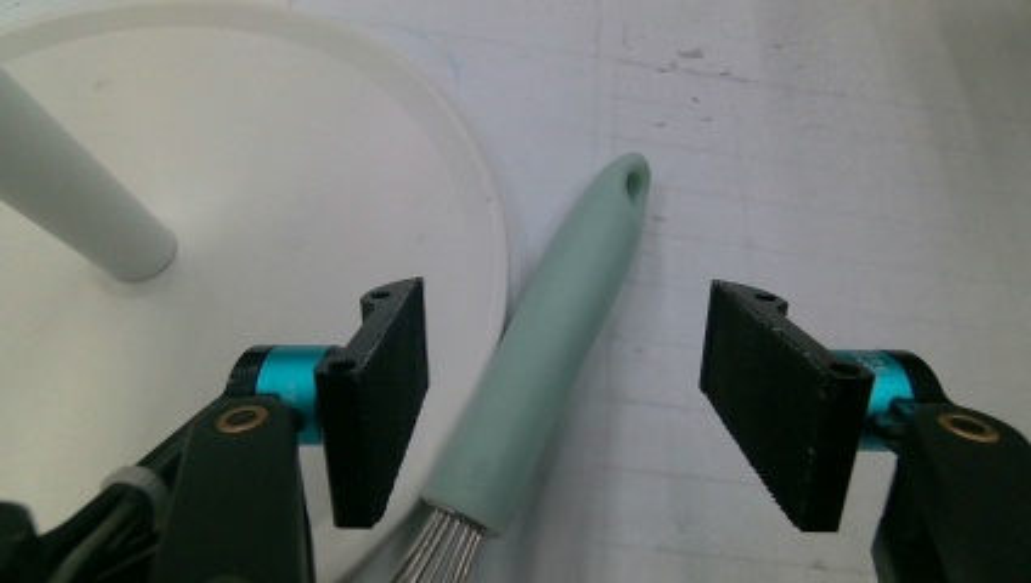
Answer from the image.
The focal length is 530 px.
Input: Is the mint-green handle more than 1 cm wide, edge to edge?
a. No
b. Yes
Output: b.
